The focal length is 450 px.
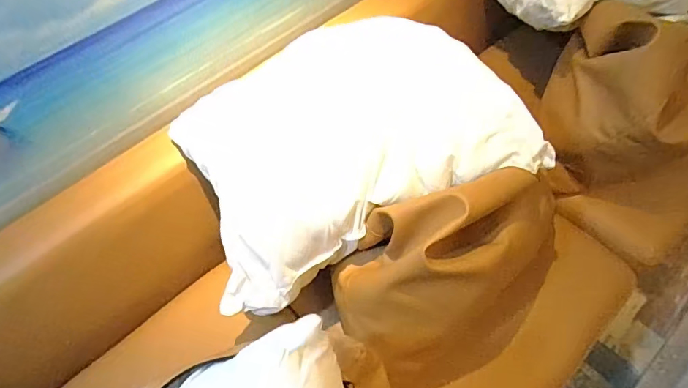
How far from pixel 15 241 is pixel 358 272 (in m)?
0.643

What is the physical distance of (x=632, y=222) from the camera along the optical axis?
0.949 meters

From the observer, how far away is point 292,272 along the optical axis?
757mm

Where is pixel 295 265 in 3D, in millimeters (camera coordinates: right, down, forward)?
(-82, 119, 750)

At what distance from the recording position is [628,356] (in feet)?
4.242

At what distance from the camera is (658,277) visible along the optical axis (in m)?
1.394

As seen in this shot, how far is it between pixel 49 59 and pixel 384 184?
561 mm

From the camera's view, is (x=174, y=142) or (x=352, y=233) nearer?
(x=352, y=233)

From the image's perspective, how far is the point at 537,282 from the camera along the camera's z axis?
88.5 centimetres

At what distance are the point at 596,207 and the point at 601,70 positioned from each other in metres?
0.323

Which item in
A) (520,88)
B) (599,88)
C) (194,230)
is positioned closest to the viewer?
(599,88)

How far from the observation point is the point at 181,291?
100.3 cm

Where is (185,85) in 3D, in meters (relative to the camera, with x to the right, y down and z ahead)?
(-0.327, -0.223, 0.928)

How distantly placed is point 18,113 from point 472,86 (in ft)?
2.462

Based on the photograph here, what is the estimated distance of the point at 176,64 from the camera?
0.883 meters

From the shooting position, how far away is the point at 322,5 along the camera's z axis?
104.1 cm

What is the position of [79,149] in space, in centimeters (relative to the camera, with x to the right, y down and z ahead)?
(-49.7, -8.3, 84.5)

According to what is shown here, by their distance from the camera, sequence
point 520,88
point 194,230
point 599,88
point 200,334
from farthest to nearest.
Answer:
point 520,88 → point 200,334 → point 194,230 → point 599,88

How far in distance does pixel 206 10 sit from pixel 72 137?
340 mm

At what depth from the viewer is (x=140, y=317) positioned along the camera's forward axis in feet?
3.184

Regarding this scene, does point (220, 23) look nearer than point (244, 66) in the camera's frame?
Yes

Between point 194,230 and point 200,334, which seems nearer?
point 194,230

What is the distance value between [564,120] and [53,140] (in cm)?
97.5
